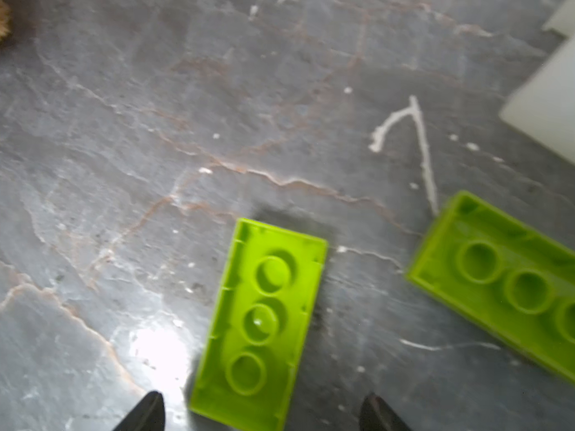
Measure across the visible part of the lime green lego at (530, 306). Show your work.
Actual size ≈ 3.3 cm
Opposite edges: (509, 344), (564, 246)
Size in pixels = sqrt((564 - 509)^2 + (344 - 246)^2) = 112 px
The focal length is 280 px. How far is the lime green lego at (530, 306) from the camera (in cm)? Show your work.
Depth = focal length * actual size / size in pixels = 280 * 3.3 / 112 = 8.2 cm
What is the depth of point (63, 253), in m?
0.122
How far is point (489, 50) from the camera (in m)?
0.107
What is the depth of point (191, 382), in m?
0.109
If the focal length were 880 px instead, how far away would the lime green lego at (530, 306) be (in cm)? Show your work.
Depth = focal length * actual size / size in pixels = 880 * 3.3 / 112 = 25.9 cm
